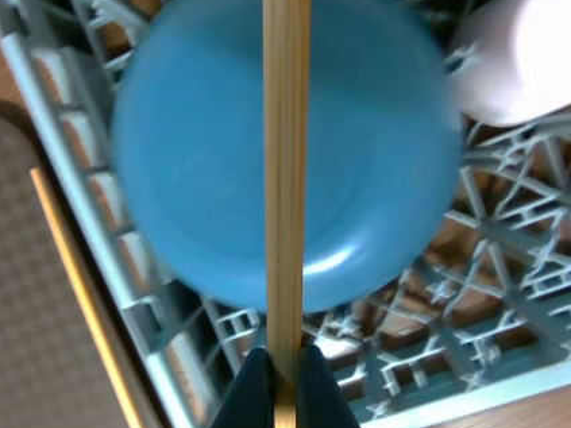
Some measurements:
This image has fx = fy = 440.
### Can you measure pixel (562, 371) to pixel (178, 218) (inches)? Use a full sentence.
The estimated distance from pixel (178, 218) to pixel (562, 371) is 10.5 in.

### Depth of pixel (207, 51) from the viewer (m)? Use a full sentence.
From the viewpoint of this photo, pixel (207, 51) is 0.211 m away.

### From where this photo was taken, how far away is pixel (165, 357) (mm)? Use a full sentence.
The distance between the lens and pixel (165, 357) is 248 mm.

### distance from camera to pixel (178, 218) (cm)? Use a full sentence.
Pixel (178, 218) has a depth from the camera of 22.5 cm.

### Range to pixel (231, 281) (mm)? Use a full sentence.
Pixel (231, 281) lies at roughly 227 mm from the camera.

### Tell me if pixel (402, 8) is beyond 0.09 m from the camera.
yes

